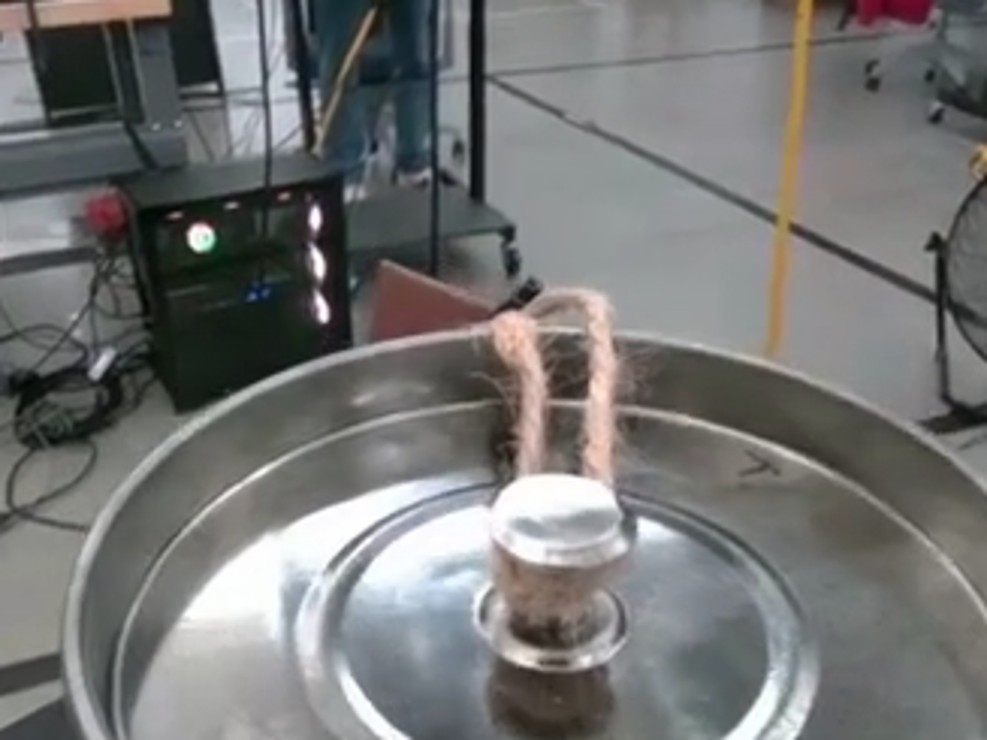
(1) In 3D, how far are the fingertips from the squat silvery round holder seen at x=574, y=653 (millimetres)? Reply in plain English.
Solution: Distance from the claw tips to the squat silvery round holder seen at x=574, y=653 is estimated at 20 mm.
